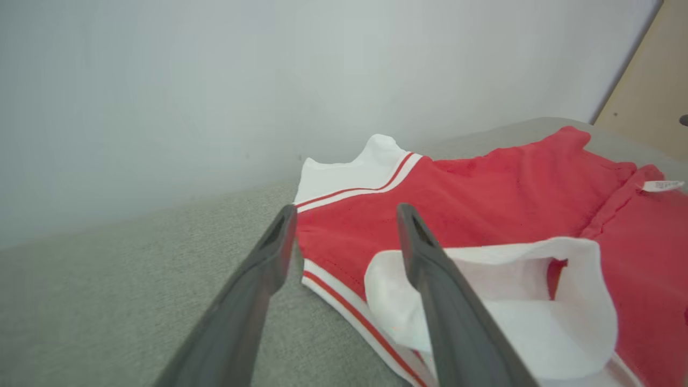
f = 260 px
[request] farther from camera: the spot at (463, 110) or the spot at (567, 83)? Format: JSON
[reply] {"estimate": "spot at (567, 83)"}
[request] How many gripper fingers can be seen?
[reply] There are two gripper fingers in view.
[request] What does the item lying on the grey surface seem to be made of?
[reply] Soft fabric.
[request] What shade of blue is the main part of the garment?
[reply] It's red, not blue.
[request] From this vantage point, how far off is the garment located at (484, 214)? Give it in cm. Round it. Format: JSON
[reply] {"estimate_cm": 21}
